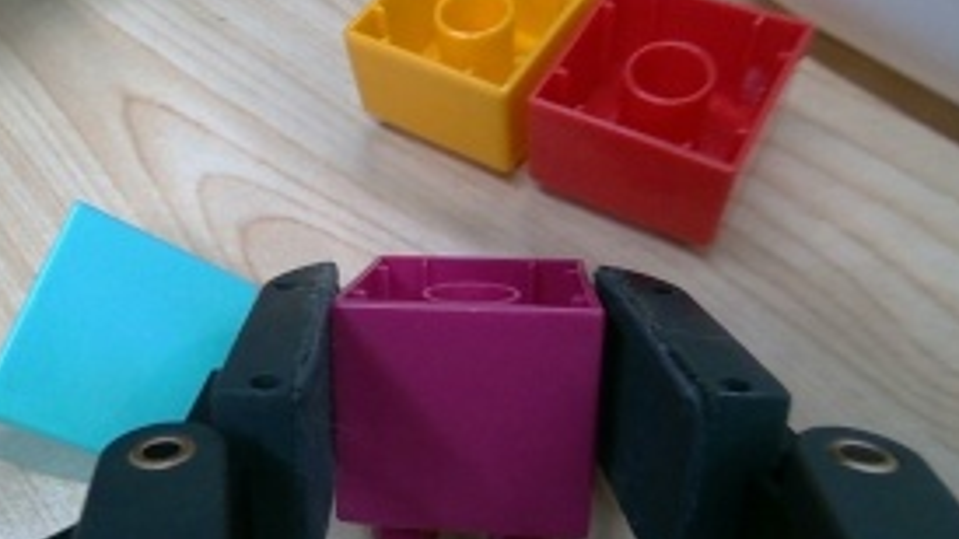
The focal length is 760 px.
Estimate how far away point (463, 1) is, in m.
0.128
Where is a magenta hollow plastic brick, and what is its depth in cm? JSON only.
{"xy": [463, 400], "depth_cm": 8.3}
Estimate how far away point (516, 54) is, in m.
0.134
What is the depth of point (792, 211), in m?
0.122
